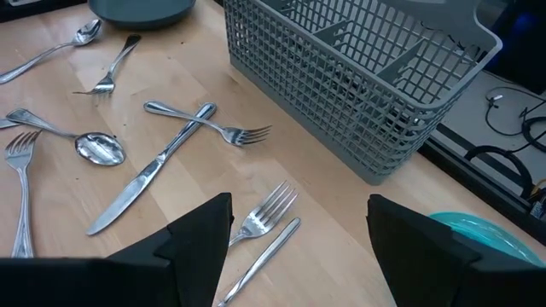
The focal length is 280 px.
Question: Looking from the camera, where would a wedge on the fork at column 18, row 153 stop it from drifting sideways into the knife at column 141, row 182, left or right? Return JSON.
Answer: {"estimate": "right"}

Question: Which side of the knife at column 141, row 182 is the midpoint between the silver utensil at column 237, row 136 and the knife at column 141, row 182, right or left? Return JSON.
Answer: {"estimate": "right"}

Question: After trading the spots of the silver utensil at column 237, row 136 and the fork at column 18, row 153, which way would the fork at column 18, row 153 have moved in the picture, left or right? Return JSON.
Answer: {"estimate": "right"}

